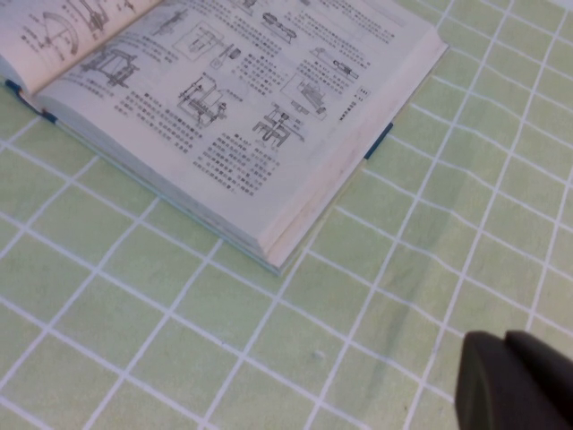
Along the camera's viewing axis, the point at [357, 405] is 0.30 m out.
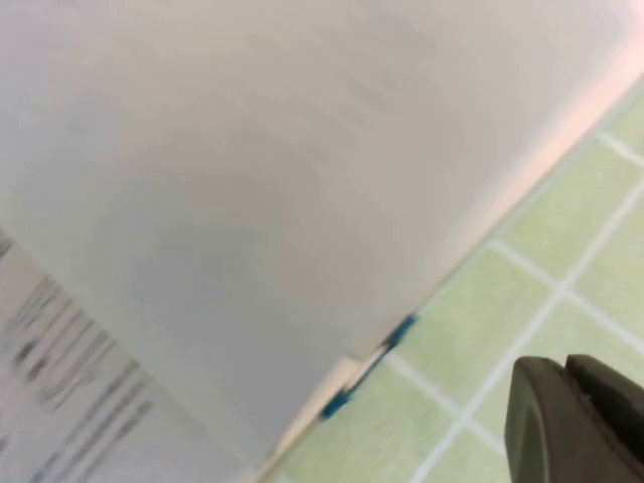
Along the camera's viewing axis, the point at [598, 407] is 0.09 m out.
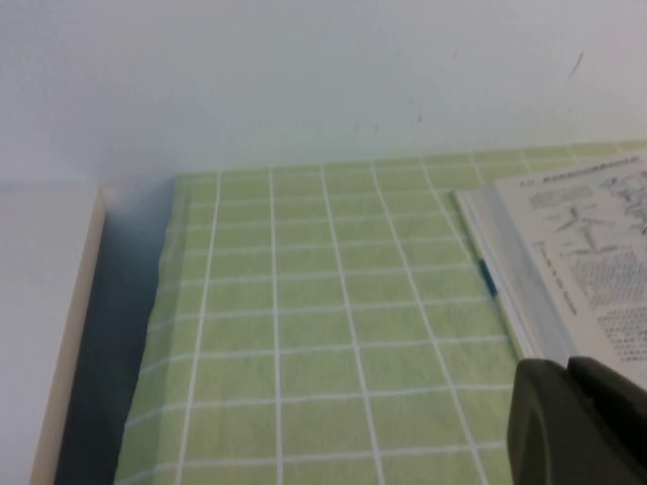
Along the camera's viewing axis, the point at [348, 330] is 0.40 m out.
